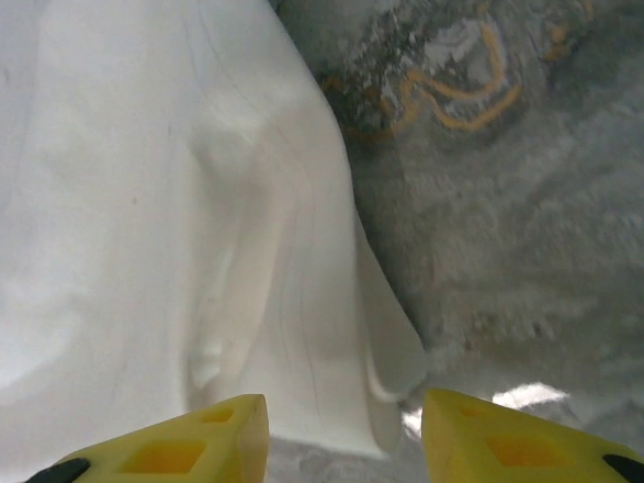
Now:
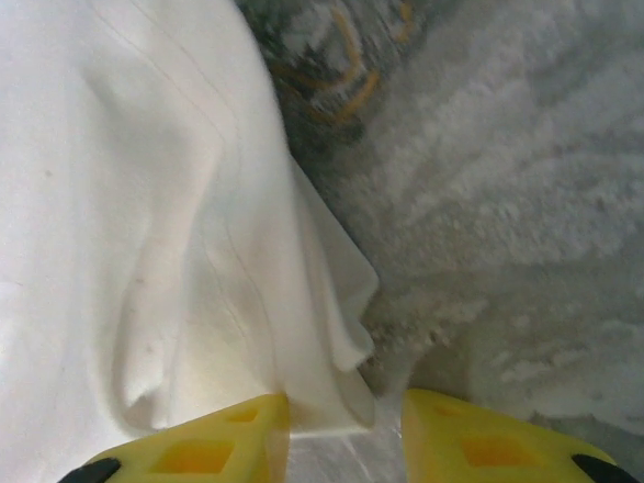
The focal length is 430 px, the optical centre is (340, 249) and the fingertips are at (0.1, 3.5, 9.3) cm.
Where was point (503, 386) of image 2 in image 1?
[601, 377]
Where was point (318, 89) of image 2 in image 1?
[455, 97]
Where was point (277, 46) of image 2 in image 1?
[417, 55]
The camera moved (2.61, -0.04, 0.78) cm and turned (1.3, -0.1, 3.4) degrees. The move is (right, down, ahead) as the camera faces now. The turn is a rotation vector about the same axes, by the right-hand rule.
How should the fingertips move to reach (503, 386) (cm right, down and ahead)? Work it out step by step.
In image 1: (601, 377)
Lens distortion: small
Corrected for the turn = (601, 377) rotated by (-1.3, 0.1, -3.4) degrees = (611, 372)
Parallax in x = 611 − 503 = 108 px
Pixels from centre = 611 − 340 = 271 px
Depth = (focal length × move right − pixels from centre × move ahead) ÷ parallax = (430 × 2.61 − 271 × 0.78) ÷ 108 = (1122.3 − 211.38) ÷ 108 = 910.92 ÷ 108 = 8.4 cm
Right of the camera = (x − centre x) × depth ÷ focal length = (503 − 340) × 8.4 ÷ 430 = 3.2 cm
Down from the camera = (y − centre y) × depth ÷ focal length = (386 − 249) × 8.4 ÷ 430 = 2.7 cm
Offset = (right, down, depth) − fingertips = (3.2, 2.7, 8.4) − (0.1, 3.5, 9.3) = (3.1, -0.8, -0.9) cm
Between the fingers? maybe
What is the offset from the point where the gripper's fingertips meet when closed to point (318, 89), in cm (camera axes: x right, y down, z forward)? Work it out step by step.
In image 1: (455, 97)
Lens distortion: small
Corrected for the turn = (455, 97) rotated by (-1.3, 0.1, -3.4) degrees = (446, 101)
Parallax in x = 446 − 318 = 128 px
Pixels from centre = 446 − 340 = 106 px
Depth = (focal length × move right − pixels from centre × move ahead) ÷ parallax = (430 × 2.61 − 106 × 0.78) ÷ 128 = (1122.3 − 82.68) ÷ 128 = 1039.62 ÷ 128 = 8.1 cm
Right of the camera = (x − centre x) × depth ÷ focal length = (318 − 340) × 8.1 ÷ 430 = -0.4 cm
Down from the camera = (y − centre y) × depth ÷ focal length = (89 − 249) × 8.1 ÷ 430 = -3.0 cm
Offset = (right, down, depth) − fingertips = (-0.4, -3.0, 8.1) − (0.1, 3.5, 9.3) = (-0.5, -6.5, -1.2) cm
Between the fingers? no
